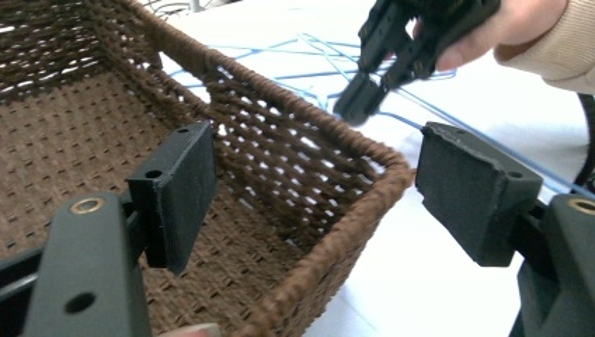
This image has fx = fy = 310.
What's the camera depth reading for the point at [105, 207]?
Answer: 7.1cm.
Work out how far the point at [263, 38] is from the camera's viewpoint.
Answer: 45.7cm.
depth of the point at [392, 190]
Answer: 11.8cm.
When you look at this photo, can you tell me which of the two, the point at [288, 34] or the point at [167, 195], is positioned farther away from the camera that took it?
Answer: The point at [288, 34].
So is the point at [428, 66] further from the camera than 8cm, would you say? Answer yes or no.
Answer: Yes.
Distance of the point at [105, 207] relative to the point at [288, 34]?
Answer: 46.0cm.
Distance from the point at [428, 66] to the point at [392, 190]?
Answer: 12.7cm.
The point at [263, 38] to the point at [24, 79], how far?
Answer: 29.2cm.
